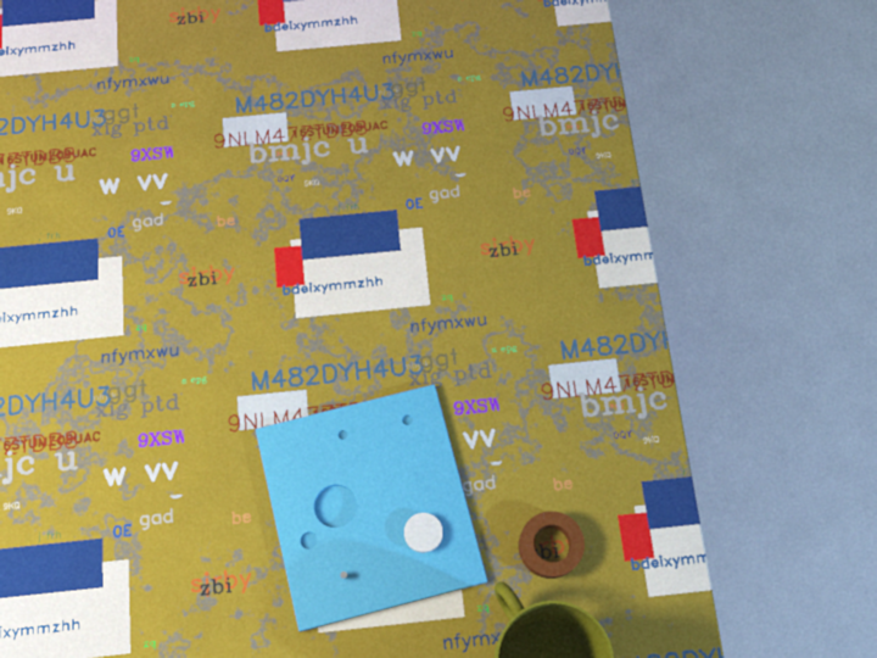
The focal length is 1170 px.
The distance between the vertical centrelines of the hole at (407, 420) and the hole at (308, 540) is 13.4 cm.
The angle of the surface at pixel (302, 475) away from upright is 90°.
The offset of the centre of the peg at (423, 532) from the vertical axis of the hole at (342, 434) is 11.2 cm.
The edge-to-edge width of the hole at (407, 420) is 1.0 cm.
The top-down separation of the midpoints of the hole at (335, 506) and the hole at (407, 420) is 9.8 cm.
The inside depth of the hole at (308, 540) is 0.5 cm.
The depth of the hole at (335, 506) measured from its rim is 0.7 cm.
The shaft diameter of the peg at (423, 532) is 3.2 cm.
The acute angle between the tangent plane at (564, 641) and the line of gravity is 90°.
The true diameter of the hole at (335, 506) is 3.8 cm.
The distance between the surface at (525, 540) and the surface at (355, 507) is 15.0 cm.
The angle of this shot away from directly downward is 18°.
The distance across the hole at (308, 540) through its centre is 1.5 cm.
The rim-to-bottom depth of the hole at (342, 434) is 0.3 cm.
